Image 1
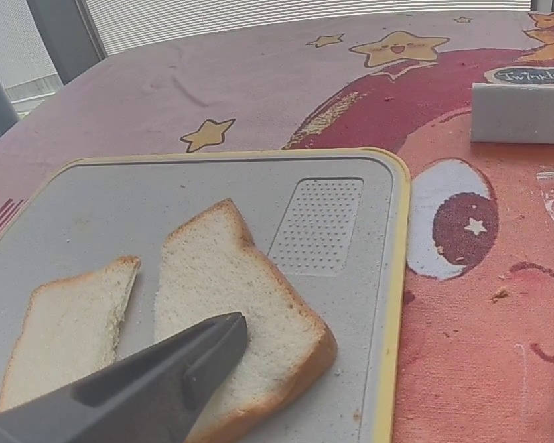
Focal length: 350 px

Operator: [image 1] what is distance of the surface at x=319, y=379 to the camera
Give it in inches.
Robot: 3.9 in.
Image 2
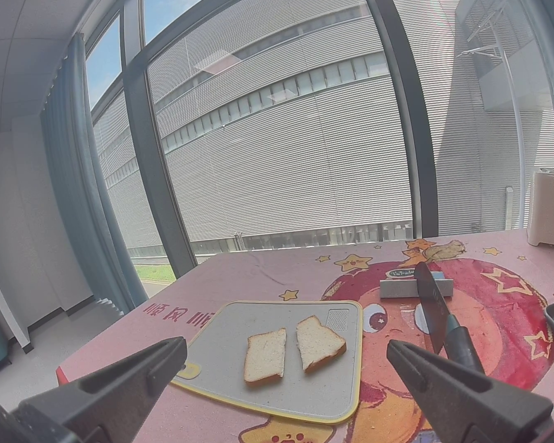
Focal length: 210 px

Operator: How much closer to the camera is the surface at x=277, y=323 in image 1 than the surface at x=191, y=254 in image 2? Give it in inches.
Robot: 54.3 in.
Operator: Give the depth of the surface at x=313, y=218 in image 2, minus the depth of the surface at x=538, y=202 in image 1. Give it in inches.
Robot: 36.8 in.
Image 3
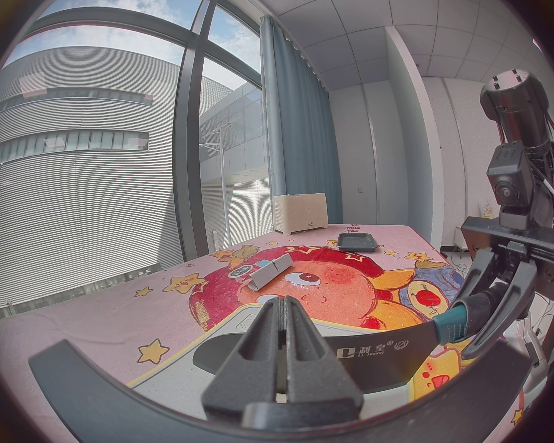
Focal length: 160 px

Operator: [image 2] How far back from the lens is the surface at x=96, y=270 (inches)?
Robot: 68.7 in.
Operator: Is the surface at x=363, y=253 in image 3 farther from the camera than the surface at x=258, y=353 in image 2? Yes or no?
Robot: Yes.
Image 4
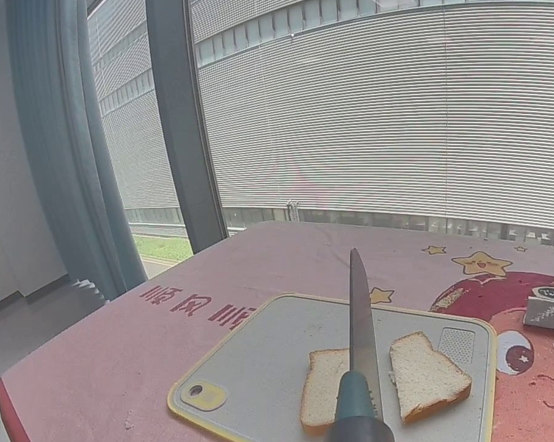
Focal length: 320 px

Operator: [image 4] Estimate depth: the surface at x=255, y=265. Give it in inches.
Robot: 19.9 in.
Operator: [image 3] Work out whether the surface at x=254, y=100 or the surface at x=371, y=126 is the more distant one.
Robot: The surface at x=371, y=126.
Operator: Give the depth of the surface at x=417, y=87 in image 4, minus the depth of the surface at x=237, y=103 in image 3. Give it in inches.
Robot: -5.2 in.
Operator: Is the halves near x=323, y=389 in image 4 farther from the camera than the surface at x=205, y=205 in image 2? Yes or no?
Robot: No.
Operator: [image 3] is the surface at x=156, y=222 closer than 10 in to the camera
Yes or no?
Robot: No.
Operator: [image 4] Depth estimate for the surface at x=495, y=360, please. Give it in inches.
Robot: 7.9 in.
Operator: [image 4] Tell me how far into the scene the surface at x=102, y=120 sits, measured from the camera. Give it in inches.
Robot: 69.0 in.
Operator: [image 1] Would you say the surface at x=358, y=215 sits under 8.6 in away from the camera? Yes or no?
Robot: Yes.
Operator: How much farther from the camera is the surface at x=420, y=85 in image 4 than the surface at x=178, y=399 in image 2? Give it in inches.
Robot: 25.3 in.
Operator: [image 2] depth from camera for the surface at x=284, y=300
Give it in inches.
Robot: 14.9 in.
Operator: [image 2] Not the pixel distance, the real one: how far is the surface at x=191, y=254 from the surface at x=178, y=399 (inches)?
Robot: 54.0 in.
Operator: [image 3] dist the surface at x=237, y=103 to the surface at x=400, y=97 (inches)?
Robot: 99.4 in.
